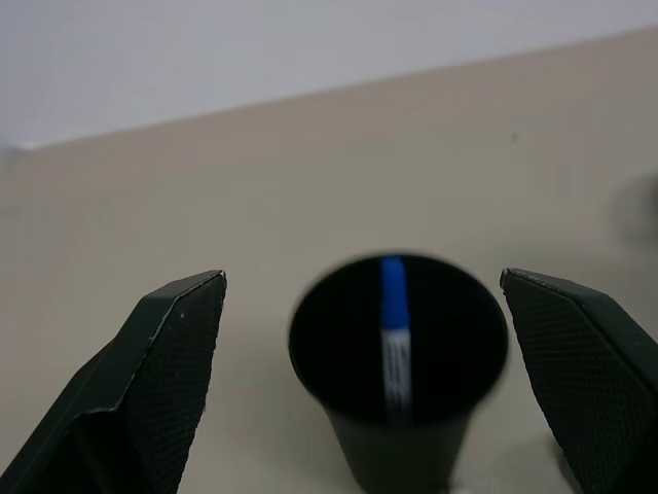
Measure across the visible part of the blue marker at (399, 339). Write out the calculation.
Real span ≈ 1.2 cm
Endpoints: (382, 340), (411, 339)
Span in pixels = √((411 − 382)² + (340 − 339)²) = 29 px
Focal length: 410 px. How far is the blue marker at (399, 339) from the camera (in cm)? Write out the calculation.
Distance from the camera = focal length × real span ÷ span in pixels = 410 × 1.2 ÷ 29 = 17.0 cm
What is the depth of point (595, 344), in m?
0.067
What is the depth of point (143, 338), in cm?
6.5
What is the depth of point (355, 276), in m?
0.186
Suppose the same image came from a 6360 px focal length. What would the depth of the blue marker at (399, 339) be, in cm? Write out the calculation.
Distance from the camera = focal length × real span ÷ span in pixels = 6360 × 1.2 ÷ 29 = 263.2 cm
